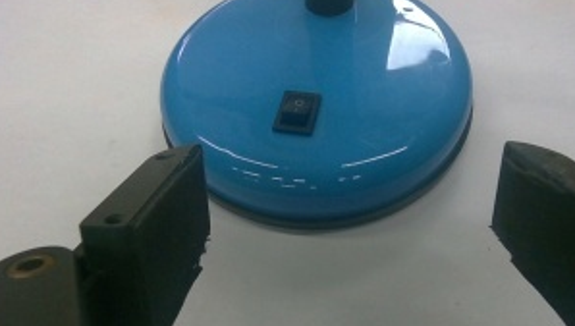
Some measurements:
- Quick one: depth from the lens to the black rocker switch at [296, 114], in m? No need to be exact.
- around 0.16 metres
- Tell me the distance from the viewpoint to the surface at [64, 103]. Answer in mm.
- around 218 millimetres
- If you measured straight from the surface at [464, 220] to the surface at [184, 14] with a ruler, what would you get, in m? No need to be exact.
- around 0.20 metres
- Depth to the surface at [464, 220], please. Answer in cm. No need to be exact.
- around 16 centimetres
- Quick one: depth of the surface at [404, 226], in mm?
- around 161 millimetres
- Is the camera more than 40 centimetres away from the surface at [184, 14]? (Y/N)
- N
